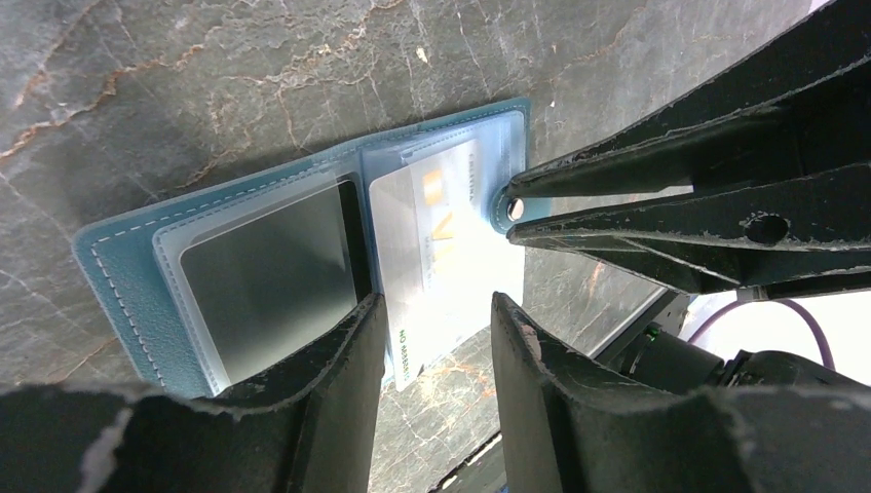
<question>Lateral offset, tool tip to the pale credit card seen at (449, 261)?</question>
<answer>0.5 centimetres to the right</answer>
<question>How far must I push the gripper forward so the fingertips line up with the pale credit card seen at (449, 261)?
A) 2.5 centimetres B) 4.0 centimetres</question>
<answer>A</answer>
